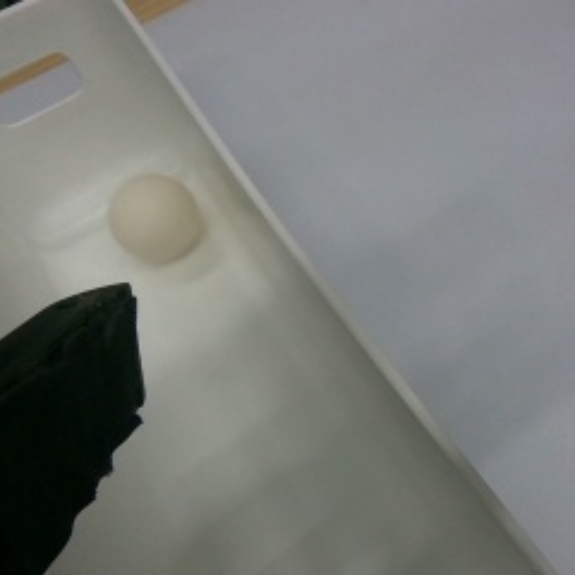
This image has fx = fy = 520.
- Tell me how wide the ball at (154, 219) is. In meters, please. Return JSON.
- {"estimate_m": 0.042}
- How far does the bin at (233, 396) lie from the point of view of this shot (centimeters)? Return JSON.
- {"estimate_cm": 22.6}
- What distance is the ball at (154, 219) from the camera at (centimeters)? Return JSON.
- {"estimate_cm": 23.6}
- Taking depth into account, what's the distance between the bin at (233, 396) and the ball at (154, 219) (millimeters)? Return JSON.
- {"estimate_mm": 88}
